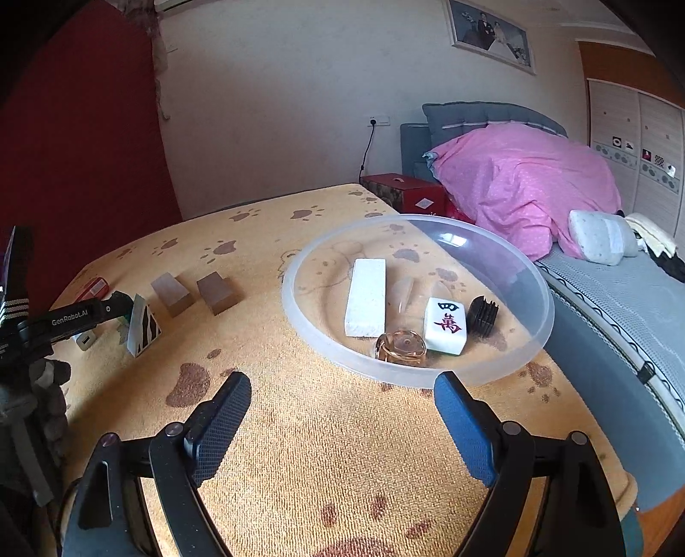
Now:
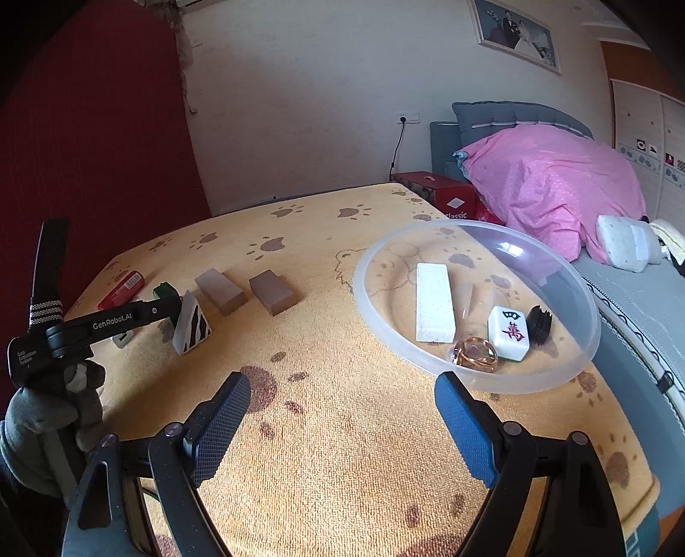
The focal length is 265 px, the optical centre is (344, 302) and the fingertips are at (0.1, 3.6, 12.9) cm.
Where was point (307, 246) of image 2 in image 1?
[256, 248]
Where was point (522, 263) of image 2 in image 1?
[475, 256]
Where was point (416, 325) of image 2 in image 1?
[345, 320]
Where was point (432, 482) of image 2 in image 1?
[350, 480]
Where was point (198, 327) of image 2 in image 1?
[149, 328]
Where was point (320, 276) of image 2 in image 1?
[263, 276]
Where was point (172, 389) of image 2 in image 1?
[125, 387]
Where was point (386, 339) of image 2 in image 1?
[308, 334]
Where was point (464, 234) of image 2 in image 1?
[414, 229]
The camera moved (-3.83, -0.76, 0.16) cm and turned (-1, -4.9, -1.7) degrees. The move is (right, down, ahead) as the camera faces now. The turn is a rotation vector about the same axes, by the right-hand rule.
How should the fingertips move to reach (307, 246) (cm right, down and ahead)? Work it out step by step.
Match in image 1: (256, 248)
Lens distortion: too large to triangulate
Estimated depth ≈ 34.8 cm
Right of the camera ≈ -5.0 cm
Down from the camera ≈ -7.5 cm
From the fingertips = (right, down, depth) - fingertips = (-5.0, -7.5, 34.8) - (0.1, 3.6, 12.9) = (-5.1, -11.1, 21.9) cm
Between the fingers? no
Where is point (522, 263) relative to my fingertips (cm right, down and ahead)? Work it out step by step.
Match in image 1: (475, 256)
Lens distortion: too large to triangulate
Estimated depth ≈ 25.2 cm
Right of the camera ≈ 20.5 cm
Down from the camera ≈ -4.5 cm
From the fingertips = (right, down, depth) - fingertips = (20.5, -4.5, 25.2) - (0.1, 3.6, 12.9) = (20.4, -8.1, 12.3) cm
Between the fingers? no
